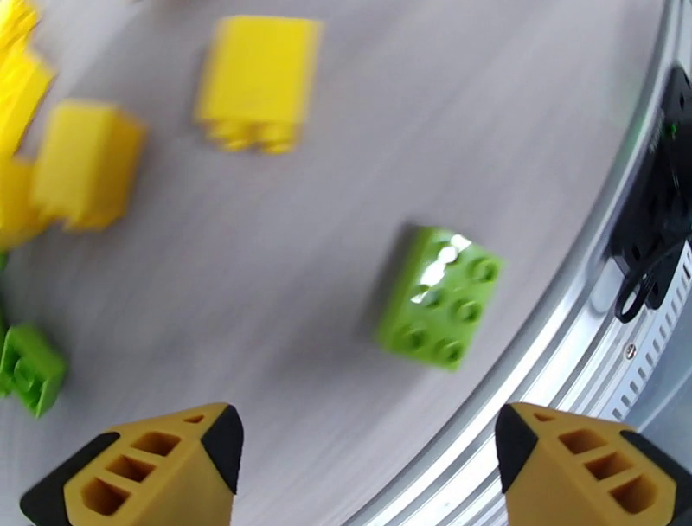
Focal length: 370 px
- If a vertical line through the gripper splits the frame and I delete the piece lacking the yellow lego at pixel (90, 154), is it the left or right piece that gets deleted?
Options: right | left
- right
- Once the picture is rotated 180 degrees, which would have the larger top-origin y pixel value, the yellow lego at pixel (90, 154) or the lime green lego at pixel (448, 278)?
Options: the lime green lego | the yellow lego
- the yellow lego
